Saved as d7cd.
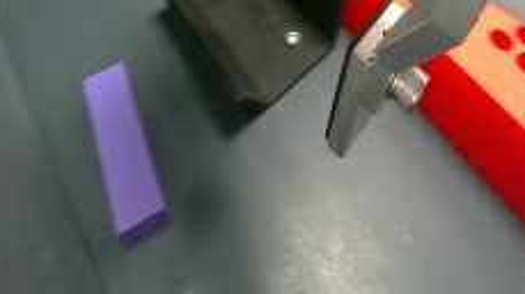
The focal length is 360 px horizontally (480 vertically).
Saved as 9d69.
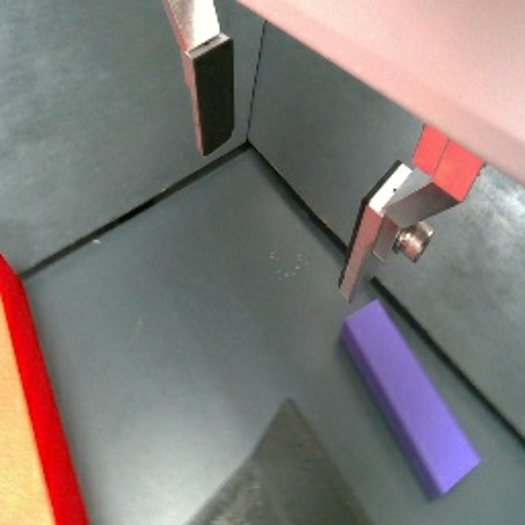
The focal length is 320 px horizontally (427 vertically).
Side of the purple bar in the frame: right.
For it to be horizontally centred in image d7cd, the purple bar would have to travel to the right.
